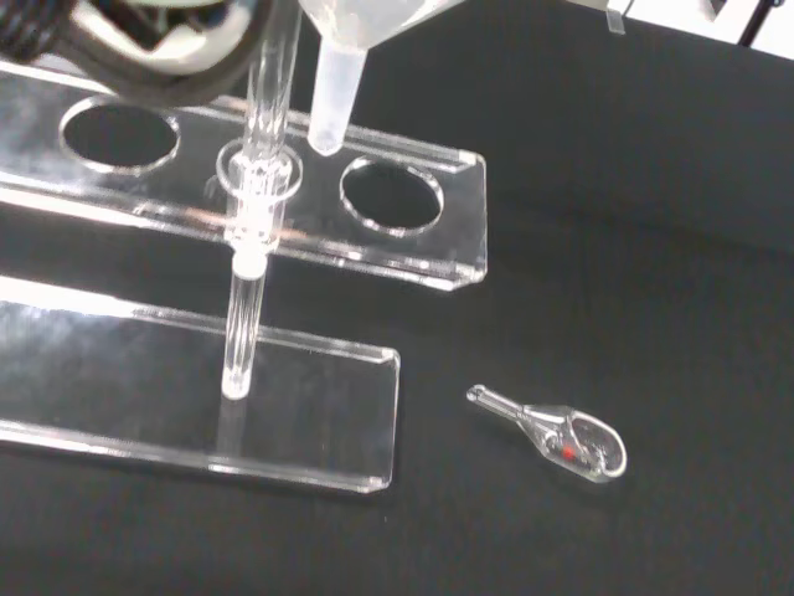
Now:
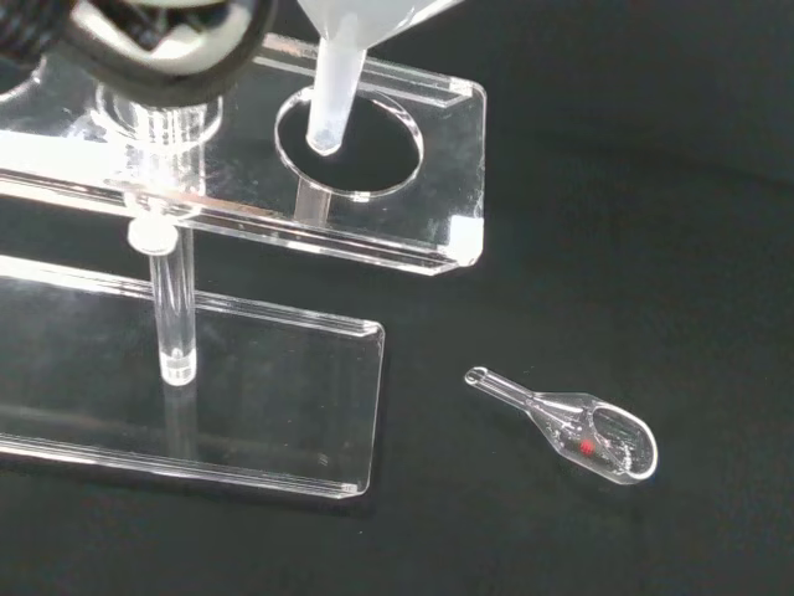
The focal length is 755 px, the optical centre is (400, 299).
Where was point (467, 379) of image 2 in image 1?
[468, 395]
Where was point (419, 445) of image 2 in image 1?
[430, 449]
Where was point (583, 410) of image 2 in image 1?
[564, 420]
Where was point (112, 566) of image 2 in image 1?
[185, 541]
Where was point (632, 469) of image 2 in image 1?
[606, 469]
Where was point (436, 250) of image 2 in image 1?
[454, 269]
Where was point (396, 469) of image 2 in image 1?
[412, 468]
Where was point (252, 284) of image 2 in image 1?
[289, 320]
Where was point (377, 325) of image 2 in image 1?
[394, 352]
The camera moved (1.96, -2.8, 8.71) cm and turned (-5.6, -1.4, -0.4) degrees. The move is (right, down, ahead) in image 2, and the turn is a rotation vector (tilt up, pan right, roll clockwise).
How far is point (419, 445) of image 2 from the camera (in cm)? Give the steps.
Same point in image 1: (430, 449)
Lens distortion: small
With the camera's turn undone = (430, 449) rotated by (5.6, 1.4, 0.4) degrees = (447, 374)
Shift in y = 374 - 445 = -71 px
Pixels from centre = 374 - 299 = 75 px
Depth = (focal length · move down - pixels from centre · move ahead) / shift = (755 · (-2.8) - 75 · 8.71) / (-71) = (-2114 - 653.25) / (-71) = -2767.25 / (-71) = 39.0 cm
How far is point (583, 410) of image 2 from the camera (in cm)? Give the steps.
Same point in image 1: (564, 420)
Lens distortion: small
With the camera's turn undone = (564, 420) rotated by (5.6, 1.4, 0.4) degrees = (581, 347)
Shift in y = 347 - 410 = -63 px
Pixels from centre = 347 - 299 = 48 px
Depth = (focal length · move down - pixels from centre · move ahead) / shift = (755 · (-2.8) - 48 · 8.71) / (-63) = (-2114 - 418.08) / (-63) = -2532.08 / (-63) = 40.2 cm
